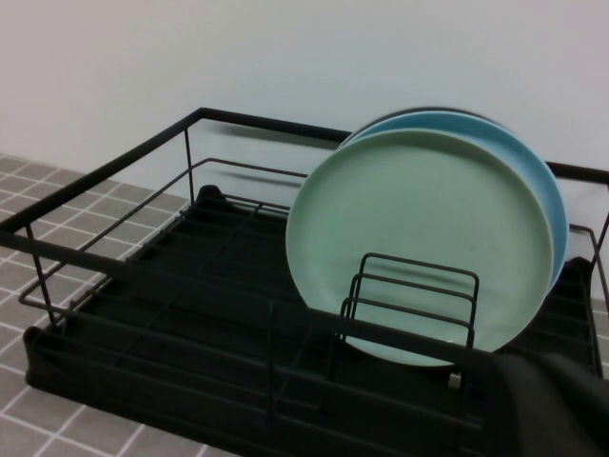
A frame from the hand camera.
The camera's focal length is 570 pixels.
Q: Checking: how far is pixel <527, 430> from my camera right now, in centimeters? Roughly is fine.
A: 8 centimeters.
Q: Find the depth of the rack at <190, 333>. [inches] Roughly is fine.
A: 17 inches.
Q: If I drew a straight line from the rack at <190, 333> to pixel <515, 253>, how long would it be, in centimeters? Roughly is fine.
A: 23 centimeters.
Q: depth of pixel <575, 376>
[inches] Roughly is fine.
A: 4 inches.
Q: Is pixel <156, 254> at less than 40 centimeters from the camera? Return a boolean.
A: False
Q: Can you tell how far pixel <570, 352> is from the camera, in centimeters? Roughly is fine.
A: 38 centimeters.
